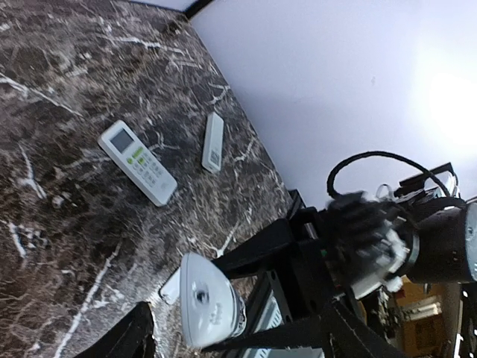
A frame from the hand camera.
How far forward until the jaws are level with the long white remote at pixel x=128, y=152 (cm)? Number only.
27.1
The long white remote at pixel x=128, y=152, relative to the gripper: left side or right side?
left
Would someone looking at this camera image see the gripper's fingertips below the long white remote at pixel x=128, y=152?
yes
